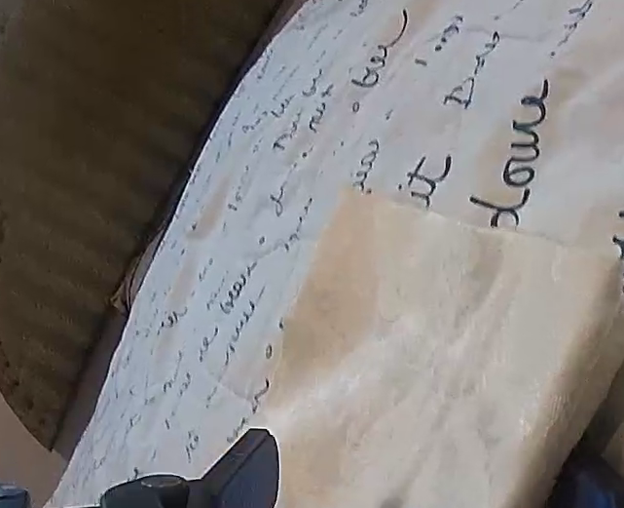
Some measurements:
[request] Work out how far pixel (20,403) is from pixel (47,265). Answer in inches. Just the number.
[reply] 12.8
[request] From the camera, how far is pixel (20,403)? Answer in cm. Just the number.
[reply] 157.9
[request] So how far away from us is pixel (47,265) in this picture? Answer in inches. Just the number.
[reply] 61.9
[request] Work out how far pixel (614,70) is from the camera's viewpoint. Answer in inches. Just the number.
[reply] 7.6
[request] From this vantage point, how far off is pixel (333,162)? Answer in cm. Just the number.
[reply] 40.9
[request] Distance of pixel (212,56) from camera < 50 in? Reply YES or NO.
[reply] NO
